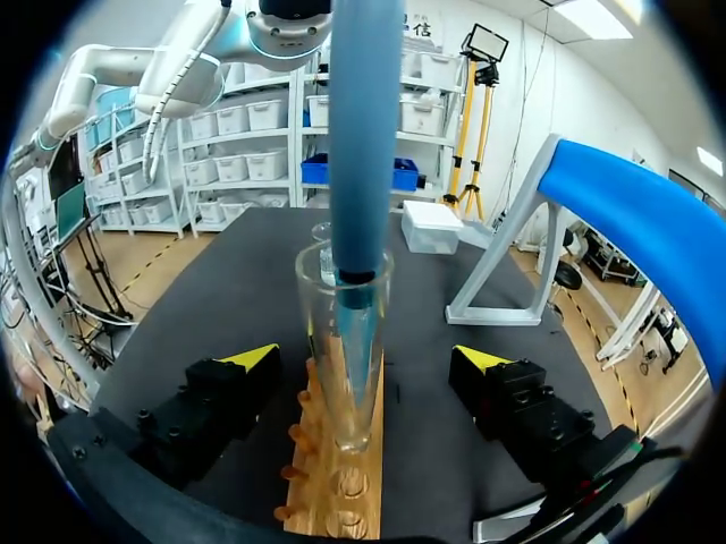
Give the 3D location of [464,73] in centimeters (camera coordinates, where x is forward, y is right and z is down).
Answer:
(117.7, 68.0, -134.9)

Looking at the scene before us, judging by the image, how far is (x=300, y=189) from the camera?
68.08 inches

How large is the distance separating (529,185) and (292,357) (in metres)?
0.327

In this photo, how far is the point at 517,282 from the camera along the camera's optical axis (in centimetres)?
40.3

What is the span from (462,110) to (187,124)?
96.51 inches

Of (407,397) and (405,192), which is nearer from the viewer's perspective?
(407,397)

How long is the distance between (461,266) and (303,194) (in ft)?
5.319

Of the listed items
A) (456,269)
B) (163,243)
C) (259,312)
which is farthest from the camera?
(163,243)

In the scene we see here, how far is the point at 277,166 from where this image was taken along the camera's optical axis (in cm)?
168.7

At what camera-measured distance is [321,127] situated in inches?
57.37

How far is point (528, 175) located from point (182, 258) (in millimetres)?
2360

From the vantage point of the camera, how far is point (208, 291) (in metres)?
0.327

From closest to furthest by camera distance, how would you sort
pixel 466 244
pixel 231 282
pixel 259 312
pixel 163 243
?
pixel 259 312 < pixel 231 282 < pixel 466 244 < pixel 163 243

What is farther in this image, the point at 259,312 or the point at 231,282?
the point at 231,282

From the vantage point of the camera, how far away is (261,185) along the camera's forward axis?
66.98 inches

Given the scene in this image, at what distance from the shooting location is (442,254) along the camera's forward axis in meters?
0.473

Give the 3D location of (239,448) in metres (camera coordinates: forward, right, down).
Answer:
(0.150, -0.120, 0.172)

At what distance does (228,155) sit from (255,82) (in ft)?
3.327

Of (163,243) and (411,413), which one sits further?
(163,243)

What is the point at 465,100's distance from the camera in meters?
1.204

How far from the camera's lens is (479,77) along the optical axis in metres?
1.293

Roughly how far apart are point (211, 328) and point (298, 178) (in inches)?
63.78

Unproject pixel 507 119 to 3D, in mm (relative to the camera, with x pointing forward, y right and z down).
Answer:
(1725, 1365, -1417)
